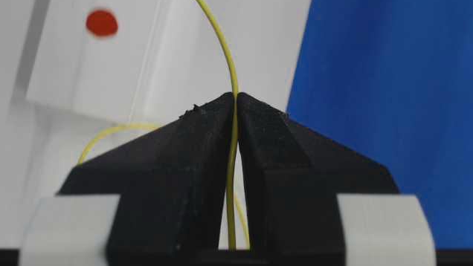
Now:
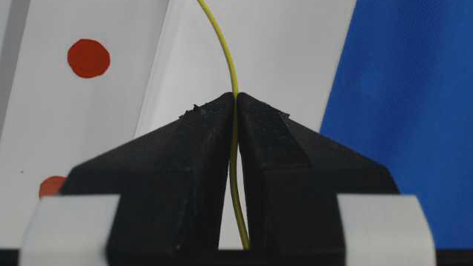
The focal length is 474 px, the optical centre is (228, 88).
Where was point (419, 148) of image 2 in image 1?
[393, 15]
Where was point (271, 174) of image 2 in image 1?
on the gripper
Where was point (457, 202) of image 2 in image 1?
[429, 62]
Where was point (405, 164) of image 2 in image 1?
[383, 28]
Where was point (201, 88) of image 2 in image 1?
out of view
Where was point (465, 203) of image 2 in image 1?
[436, 63]
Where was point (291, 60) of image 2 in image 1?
out of view
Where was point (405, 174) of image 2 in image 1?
[384, 37]
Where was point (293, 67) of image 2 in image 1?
out of view
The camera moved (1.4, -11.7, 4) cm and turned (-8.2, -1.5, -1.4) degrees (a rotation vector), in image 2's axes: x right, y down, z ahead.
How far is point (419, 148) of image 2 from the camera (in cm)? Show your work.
In image 1: (393, 15)
Lens distortion: small
With the camera's turn undone = (393, 15) rotated by (8.2, 1.5, 1.4) degrees = (415, -53)
Shift in y = -53 - 148 = -201 px
Pixels from centre = -53 - 88 = -141 px
Depth = (focal length * move down - pixels from centre * move ahead) / shift = (474 * (-11.7) - (-141) * 4) / (-201) = (-5545.8 - (-564)) / (-201) = -4981.8 / (-201) = 24.8 cm
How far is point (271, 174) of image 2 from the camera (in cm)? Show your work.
In image 1: it moves with the camera, so can't triangulate
Estimated depth ≈ 7.7 cm
